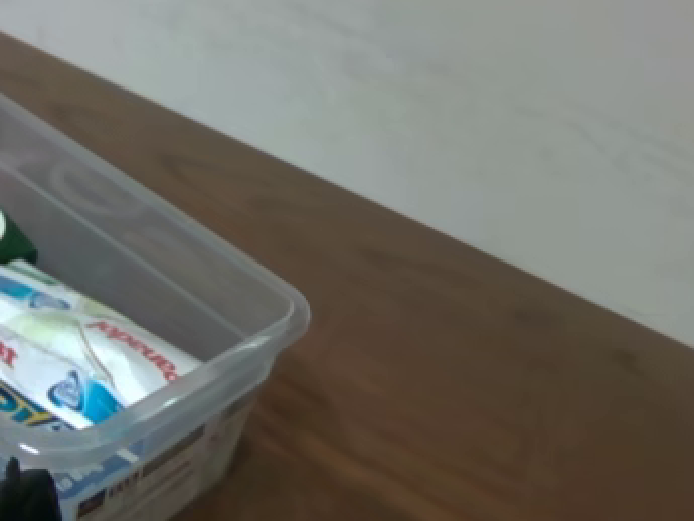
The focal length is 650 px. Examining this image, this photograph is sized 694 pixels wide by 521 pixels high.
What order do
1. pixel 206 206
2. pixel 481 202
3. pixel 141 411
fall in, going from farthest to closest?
pixel 481 202 → pixel 206 206 → pixel 141 411

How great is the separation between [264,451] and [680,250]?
1.394 feet

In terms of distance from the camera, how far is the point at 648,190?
557 mm

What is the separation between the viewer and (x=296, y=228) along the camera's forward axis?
55.1 cm

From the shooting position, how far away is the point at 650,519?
14.64 inches

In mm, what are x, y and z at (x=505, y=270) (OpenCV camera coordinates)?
(150, 10, 608)

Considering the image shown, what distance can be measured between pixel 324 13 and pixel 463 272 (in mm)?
266

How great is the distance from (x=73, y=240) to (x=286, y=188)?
29.5 cm

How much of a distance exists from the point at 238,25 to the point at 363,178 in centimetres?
18.6

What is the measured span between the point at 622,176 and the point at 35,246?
0.460 m

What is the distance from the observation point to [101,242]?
32.8 centimetres

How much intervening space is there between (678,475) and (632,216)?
0.240 meters

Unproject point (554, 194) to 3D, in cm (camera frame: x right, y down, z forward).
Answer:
(18.9, -6.0, 58.7)

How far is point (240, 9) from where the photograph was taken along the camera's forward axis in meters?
0.628

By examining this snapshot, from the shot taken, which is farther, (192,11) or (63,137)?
(192,11)

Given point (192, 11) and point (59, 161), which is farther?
point (192, 11)

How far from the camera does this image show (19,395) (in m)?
0.265

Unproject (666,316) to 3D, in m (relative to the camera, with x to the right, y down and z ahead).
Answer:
(0.298, 0.052, 0.589)

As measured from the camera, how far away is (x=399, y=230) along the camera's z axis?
2.003 ft

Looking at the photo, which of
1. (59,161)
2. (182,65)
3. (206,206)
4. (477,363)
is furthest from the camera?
(182,65)

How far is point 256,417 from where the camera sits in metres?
0.349

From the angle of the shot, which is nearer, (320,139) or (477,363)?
(477,363)

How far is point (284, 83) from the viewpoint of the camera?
0.640 meters
